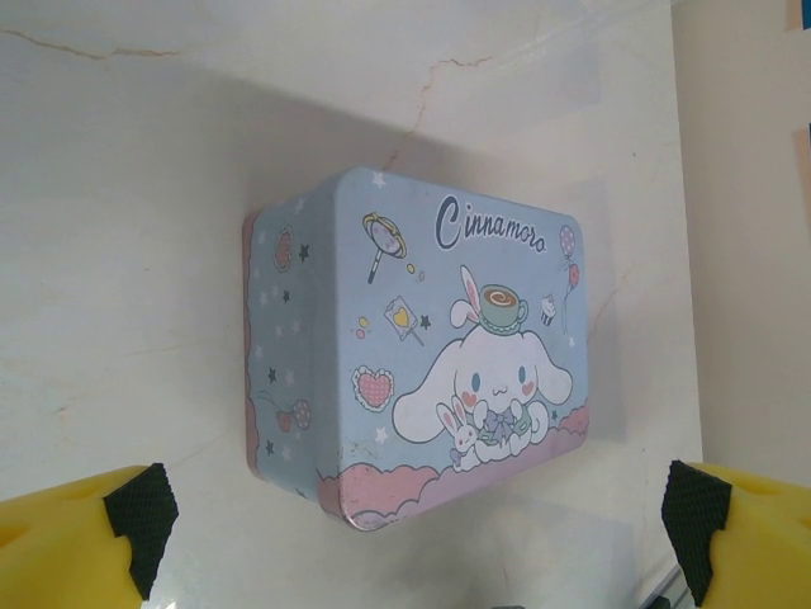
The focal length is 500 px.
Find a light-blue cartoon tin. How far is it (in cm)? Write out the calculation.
Position in the image: (418, 336)
Endpoints: (413, 179), (419, 512)
Apparent size = √((419 − 413)² + (512 − 179)²) = 333 px
True size ≈ 12.7 cm
Distance = focal length × true size / apparent size = 500 × 12.7 / 333 = 19.1 cm
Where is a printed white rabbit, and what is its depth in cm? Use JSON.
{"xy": [463, 432], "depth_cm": 20.7}
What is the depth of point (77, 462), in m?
0.177
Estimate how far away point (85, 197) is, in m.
0.183
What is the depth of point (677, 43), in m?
0.672
